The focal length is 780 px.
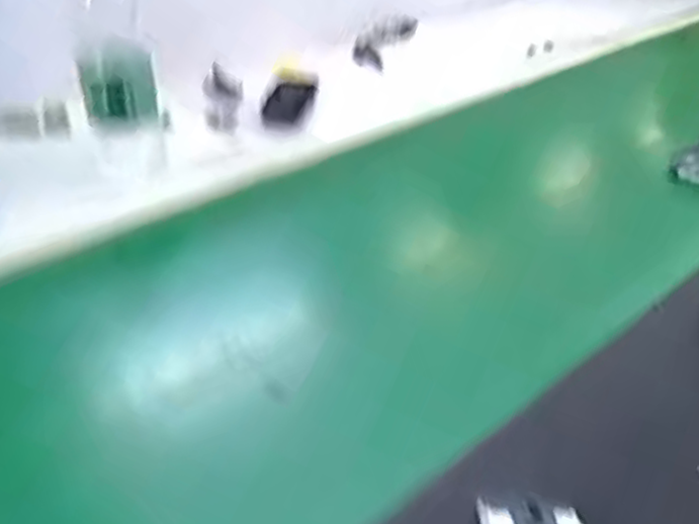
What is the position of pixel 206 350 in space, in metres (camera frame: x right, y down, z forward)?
(-0.137, 0.088, 0.821)

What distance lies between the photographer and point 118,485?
807mm

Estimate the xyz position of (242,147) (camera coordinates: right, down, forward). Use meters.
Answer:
(-0.110, -0.125, 0.877)

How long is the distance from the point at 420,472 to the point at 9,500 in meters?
0.384

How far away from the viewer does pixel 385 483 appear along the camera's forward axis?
0.814 metres

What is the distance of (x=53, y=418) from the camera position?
80.7 centimetres

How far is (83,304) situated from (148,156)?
15.8 centimetres

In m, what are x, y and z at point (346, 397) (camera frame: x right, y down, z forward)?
(0.001, 0.138, 0.815)

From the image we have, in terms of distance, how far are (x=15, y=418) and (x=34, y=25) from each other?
57.0 cm

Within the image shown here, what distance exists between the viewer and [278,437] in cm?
82.0

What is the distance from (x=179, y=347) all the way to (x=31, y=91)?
21.65 inches

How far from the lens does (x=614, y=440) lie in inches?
22.54

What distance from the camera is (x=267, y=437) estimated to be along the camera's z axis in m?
0.819

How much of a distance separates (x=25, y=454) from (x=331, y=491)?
11.32 inches

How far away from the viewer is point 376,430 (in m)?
0.814

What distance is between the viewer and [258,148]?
2.870 ft

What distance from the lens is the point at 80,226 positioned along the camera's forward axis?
2.575 ft
